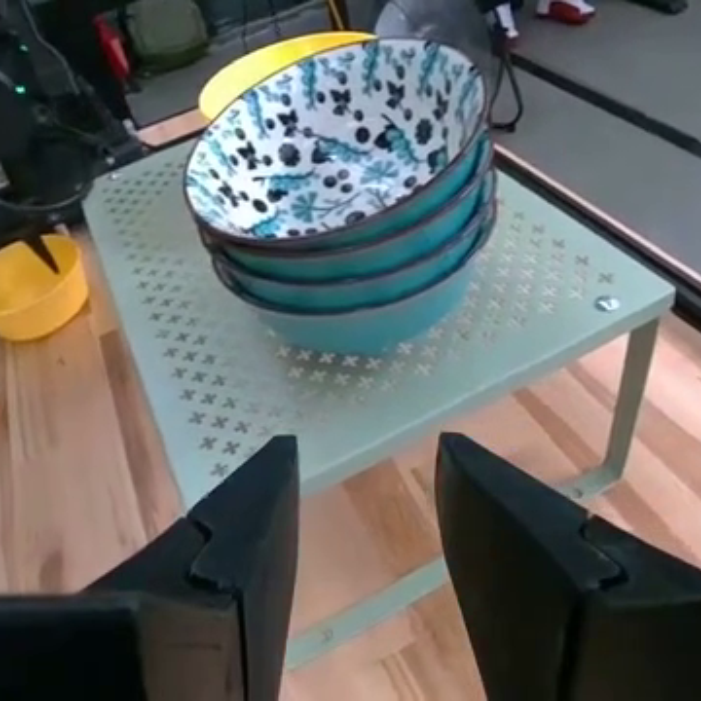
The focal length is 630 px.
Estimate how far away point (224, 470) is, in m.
0.257
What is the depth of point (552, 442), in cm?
41.0
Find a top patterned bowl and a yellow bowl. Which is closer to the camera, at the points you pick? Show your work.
Top patterned bowl: at (330, 156), depth ≈ 28.9 cm
Yellow bowl: at (234, 71), depth ≈ 40.1 cm
Comparison: 28.9 < 40.1
Closer: top patterned bowl
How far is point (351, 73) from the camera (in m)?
0.274
